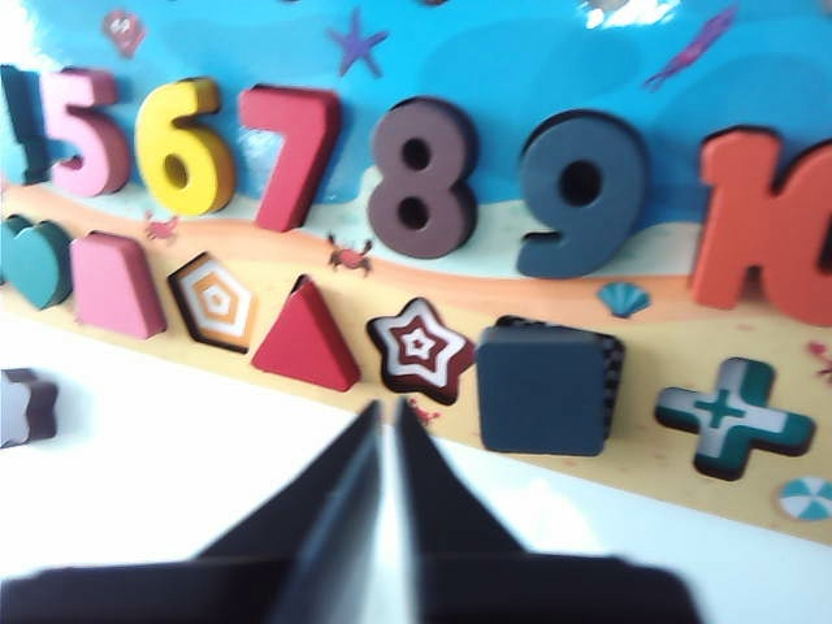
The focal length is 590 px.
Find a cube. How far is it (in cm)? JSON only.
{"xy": [545, 388], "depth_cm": 14.8}
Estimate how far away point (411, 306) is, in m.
0.172
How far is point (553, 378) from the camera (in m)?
0.147
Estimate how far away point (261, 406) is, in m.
0.207
